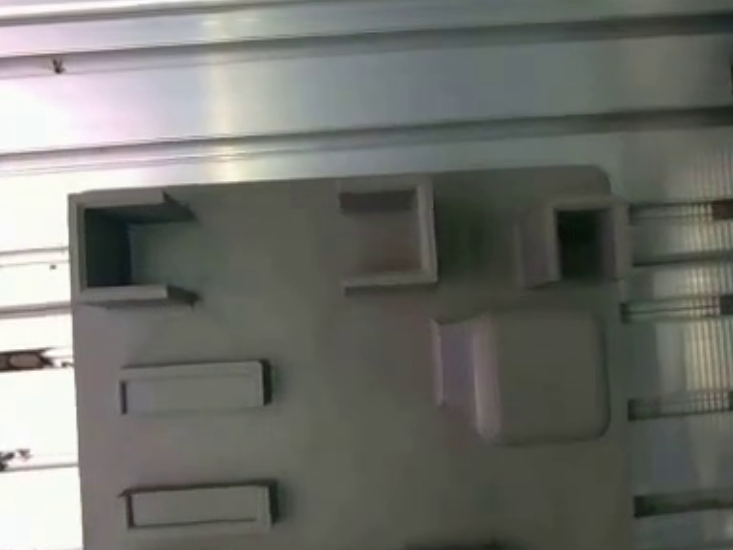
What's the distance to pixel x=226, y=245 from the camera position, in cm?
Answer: approximately 30.0 cm
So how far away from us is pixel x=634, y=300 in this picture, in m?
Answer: approximately 0.309 m
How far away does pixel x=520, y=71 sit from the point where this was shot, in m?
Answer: approximately 0.315 m
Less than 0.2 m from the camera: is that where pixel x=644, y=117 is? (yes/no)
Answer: no
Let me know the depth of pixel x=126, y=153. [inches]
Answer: approximately 12.2 in
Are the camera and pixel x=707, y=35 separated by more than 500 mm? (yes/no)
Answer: no
